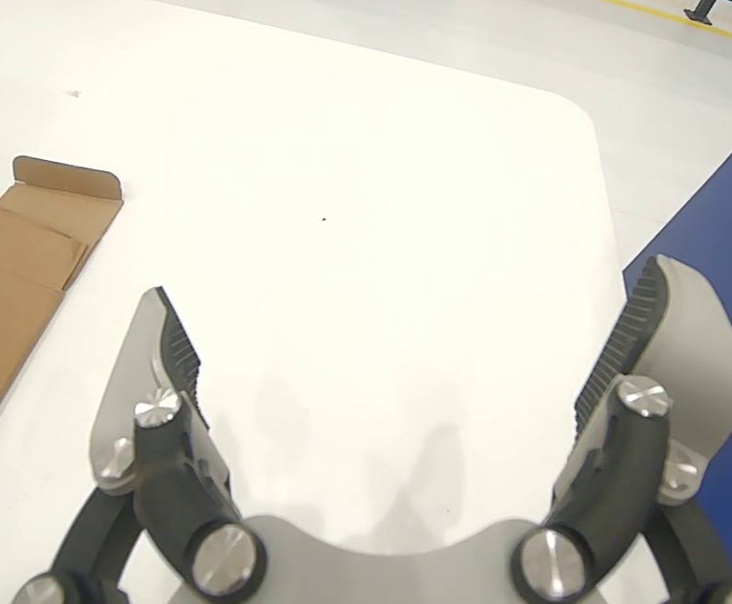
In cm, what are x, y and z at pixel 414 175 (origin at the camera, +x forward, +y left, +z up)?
(35.8, -4.2, 10.4)

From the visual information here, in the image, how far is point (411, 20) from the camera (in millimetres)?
2076

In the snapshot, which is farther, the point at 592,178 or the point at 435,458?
the point at 592,178

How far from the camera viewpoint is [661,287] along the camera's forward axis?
90 millimetres

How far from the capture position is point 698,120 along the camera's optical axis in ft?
6.162

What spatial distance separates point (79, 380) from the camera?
9.49 inches

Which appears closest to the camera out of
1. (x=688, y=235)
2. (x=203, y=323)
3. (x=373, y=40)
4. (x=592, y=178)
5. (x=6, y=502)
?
(x=6, y=502)

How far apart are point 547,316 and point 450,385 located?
0.090 m

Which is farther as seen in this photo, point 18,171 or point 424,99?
point 424,99

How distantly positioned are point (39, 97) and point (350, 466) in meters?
0.387

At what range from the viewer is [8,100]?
1.136 ft

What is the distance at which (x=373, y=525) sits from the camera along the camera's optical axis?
224 millimetres

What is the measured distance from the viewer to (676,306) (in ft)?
0.273

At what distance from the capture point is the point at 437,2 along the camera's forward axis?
223.3cm

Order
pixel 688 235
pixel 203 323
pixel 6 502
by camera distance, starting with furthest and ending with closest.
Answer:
pixel 688 235, pixel 203 323, pixel 6 502

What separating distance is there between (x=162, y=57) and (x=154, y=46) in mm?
21

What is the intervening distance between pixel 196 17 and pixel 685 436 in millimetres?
547

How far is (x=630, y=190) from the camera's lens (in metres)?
1.534

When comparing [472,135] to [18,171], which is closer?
[18,171]

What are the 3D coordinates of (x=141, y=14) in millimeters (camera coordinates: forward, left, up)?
(438, 236, 303)

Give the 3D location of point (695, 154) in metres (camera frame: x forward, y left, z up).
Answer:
(1.712, -1.347, 0.594)

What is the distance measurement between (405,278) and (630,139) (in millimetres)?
1866

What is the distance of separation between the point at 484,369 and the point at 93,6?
530 mm
